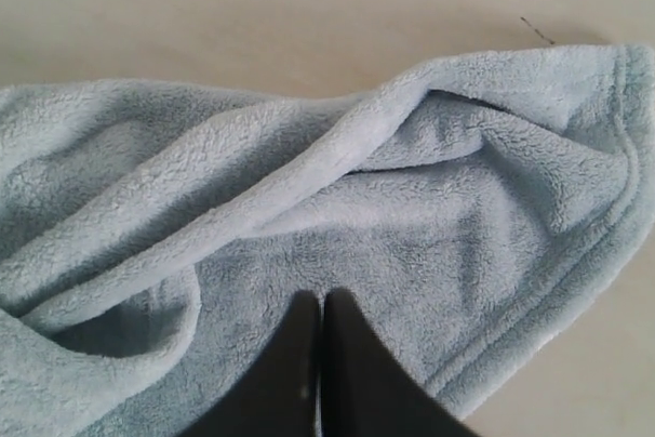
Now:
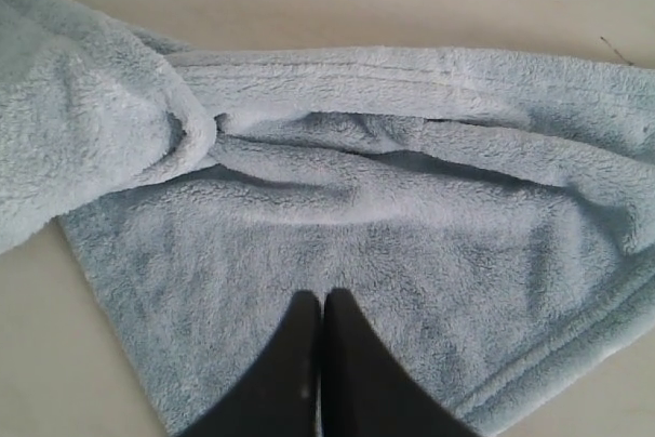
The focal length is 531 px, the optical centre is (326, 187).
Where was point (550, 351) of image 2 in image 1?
[487, 344]
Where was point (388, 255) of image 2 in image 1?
[316, 262]
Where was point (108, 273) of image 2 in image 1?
hidden
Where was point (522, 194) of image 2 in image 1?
[447, 187]
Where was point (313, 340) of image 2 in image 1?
on the gripper
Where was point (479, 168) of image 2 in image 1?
[399, 167]
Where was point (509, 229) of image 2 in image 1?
[436, 222]
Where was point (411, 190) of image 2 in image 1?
[332, 195]
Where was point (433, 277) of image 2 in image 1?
[365, 280]
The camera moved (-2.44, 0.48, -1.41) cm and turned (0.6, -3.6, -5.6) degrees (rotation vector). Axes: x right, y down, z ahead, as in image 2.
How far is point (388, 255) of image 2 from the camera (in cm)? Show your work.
Same point in image 1: (316, 262)
Lens distortion: small
Corrected for the turn = (316, 262) rotated by (-0.6, 3.6, 5.6) degrees = (342, 268)
Disparity in x = 342 − 388 = -46 px
Pixels from centre = 342 − 326 = 16 px
Depth = (focal length × move right − pixels from centre × move ahead) ÷ disparity = (531 × (-2.44) − 16 × (-1.41)) ÷ (-46) = (-1295.64 − (-22.56)) ÷ (-46) = -1273.08 ÷ (-46) = 27.7 cm
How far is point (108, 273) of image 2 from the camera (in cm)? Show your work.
Same point in image 1: hidden, so can't triangulate
Depth by eye ≈ 28.1 cm
